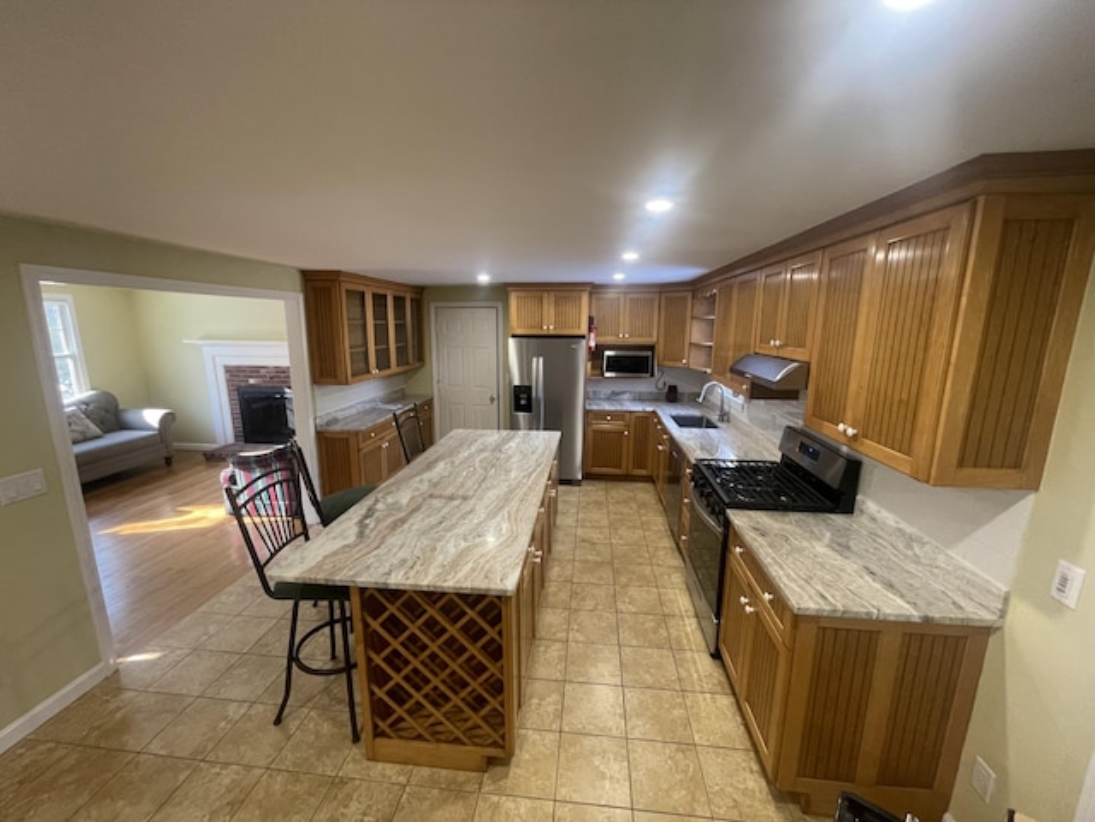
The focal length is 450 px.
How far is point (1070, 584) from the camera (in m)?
1.279
